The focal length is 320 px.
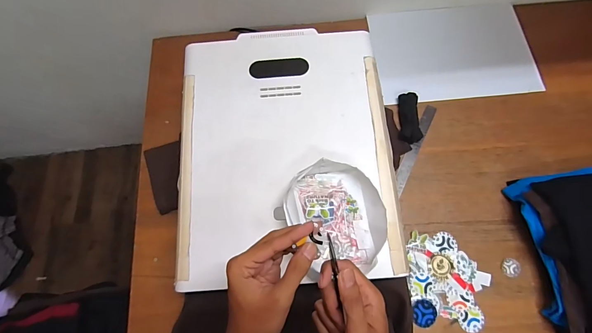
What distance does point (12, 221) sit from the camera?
158.2 cm

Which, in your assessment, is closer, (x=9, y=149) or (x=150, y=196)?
(x=150, y=196)

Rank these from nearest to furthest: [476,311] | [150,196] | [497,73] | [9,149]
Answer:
1. [476,311]
2. [150,196]
3. [497,73]
4. [9,149]

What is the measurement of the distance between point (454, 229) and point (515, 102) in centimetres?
36.5

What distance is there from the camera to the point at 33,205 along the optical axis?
159.4 centimetres

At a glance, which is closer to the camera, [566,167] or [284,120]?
[284,120]

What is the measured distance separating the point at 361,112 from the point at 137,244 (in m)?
0.570

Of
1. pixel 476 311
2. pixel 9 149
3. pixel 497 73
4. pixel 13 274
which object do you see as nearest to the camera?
pixel 476 311

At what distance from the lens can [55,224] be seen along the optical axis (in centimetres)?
155.5

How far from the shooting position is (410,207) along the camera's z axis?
731 millimetres

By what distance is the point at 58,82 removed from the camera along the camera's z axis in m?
1.490

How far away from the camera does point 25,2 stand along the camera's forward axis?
122.5 cm

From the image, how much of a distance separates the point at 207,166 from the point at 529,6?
1.194 meters

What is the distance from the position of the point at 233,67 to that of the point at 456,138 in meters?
0.559

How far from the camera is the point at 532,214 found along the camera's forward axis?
65.0 centimetres

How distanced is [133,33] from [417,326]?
5.602 feet

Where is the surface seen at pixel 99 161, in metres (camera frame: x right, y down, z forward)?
(-1.033, -0.025, 1.659)

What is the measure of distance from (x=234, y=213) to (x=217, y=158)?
0.366 ft

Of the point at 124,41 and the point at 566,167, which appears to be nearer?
the point at 566,167

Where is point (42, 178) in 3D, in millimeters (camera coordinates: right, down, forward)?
(-1322, 63, 1646)

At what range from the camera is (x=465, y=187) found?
74.4cm

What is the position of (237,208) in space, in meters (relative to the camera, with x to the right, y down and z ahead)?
(-0.107, 0.076, 0.576)

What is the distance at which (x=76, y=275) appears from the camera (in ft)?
4.488
